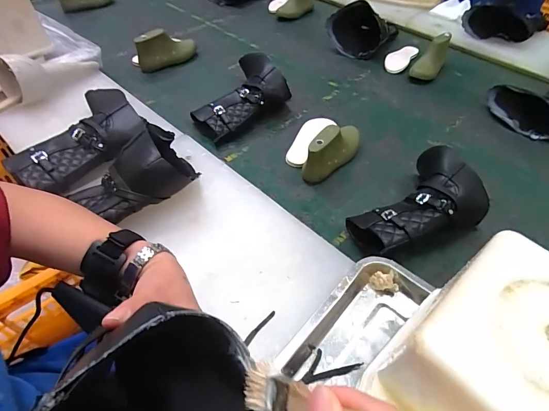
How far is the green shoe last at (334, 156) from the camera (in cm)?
65.1
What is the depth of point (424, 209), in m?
0.484
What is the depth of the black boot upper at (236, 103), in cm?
72.4
